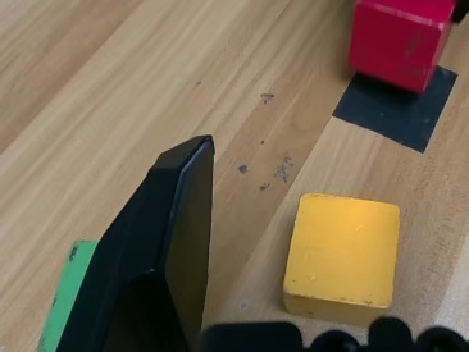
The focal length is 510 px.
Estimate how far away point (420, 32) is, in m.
0.216
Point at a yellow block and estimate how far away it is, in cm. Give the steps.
Location: (342, 255)
Edge pixels: (288, 251), (394, 267)
Apparent span = sqrt((394 - 288)**2 + (267 - 251)**2) = 107 px
Physical span ~ 3.8 cm
Depth = focal length * physical span / apparent span = 510 * 3.8 / 107 = 18.1 cm
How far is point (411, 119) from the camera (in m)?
0.255
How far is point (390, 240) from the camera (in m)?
0.183
